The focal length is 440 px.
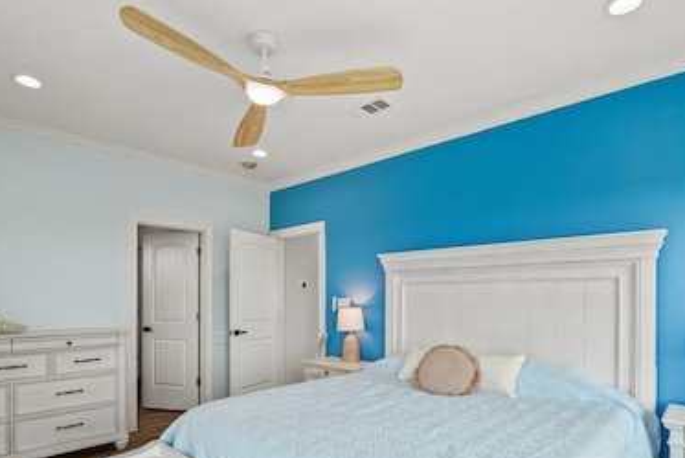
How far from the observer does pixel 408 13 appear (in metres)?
2.26

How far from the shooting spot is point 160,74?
9.31 feet

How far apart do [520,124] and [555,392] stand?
1889 mm

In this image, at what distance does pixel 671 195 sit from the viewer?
2573 mm

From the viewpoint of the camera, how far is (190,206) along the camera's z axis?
459 centimetres

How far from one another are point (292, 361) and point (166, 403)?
155cm

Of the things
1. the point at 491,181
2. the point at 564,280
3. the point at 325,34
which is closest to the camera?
the point at 325,34

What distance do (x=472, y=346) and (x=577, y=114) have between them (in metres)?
1.73

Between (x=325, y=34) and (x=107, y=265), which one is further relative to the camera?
(x=107, y=265)

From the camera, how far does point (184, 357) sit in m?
4.67

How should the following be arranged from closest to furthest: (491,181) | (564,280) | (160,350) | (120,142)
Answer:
(564,280) → (491,181) → (120,142) → (160,350)

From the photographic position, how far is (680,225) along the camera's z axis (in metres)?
2.51

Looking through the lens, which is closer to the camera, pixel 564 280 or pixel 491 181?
pixel 564 280

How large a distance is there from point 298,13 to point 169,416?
4141mm

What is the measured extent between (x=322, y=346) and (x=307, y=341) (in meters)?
1.22

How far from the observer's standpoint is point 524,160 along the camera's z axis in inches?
127

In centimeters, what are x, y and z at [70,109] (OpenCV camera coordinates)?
(-196, -83, 334)

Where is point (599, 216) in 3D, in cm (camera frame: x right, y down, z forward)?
(165, -6, 283)

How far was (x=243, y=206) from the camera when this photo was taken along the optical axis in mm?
5056

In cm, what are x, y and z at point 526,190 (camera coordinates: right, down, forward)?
(132, -25, 320)

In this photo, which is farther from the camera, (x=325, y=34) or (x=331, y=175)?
(x=331, y=175)

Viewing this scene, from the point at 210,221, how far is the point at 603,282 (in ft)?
12.0

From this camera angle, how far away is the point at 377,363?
3.37 metres
